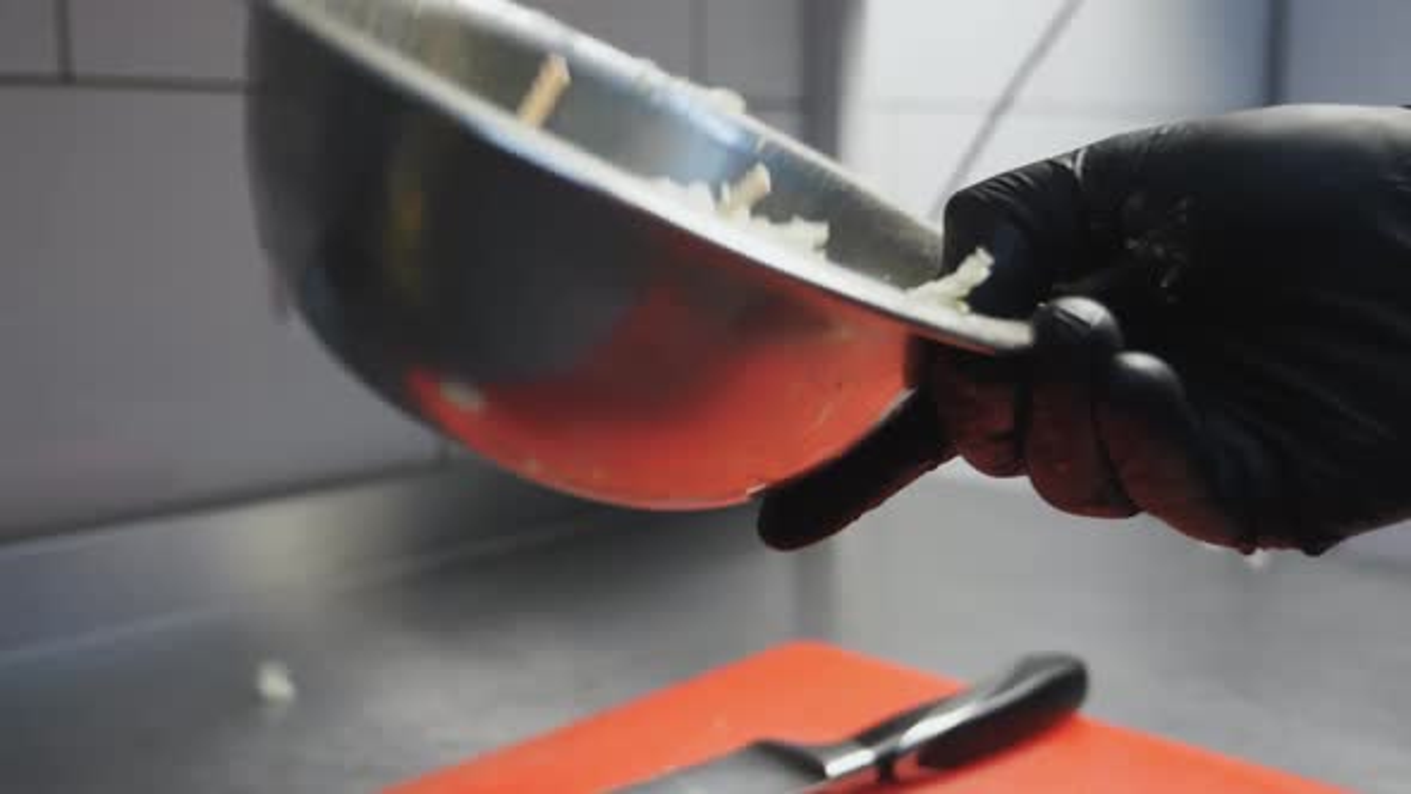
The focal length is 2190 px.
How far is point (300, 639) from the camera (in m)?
0.988
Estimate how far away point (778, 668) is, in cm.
93.3
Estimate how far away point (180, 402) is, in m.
1.039
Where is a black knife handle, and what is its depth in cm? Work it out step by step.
Pixel: (979, 718)
Opposite edges: (876, 761), (1086, 675)
Apparent size = √((1086 − 876)² + (761 − 675)²) = 227 px
Physical size ≈ 8.5 cm
Distance from the camera = focal length × physical size / apparent size = 2190 × 8.5 / 227 = 82.0 cm
